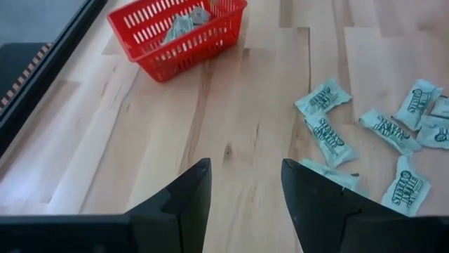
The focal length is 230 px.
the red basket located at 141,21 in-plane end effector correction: 13.0 cm to the left and 8.8 cm up
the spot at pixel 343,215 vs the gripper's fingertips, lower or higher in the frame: lower
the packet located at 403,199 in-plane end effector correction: 13.7 cm to the right and 6.4 cm down
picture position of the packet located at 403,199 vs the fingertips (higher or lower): lower
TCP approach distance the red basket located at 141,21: 25.1 cm
